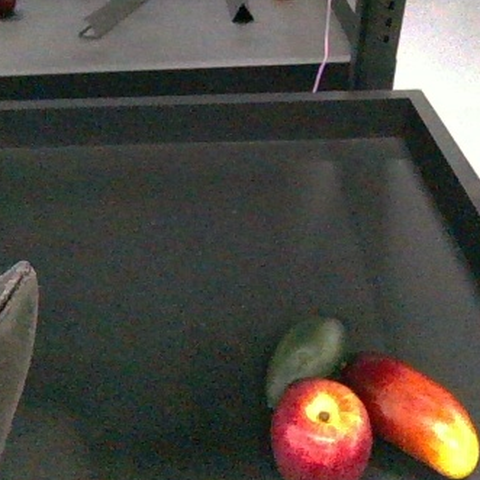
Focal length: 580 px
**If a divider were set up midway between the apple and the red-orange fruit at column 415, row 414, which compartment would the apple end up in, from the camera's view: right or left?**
left

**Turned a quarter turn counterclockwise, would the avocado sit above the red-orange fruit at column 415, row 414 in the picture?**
no

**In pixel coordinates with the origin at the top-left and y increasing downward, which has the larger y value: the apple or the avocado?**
the apple

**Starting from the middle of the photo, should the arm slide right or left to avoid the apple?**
left

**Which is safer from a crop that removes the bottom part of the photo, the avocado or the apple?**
the avocado

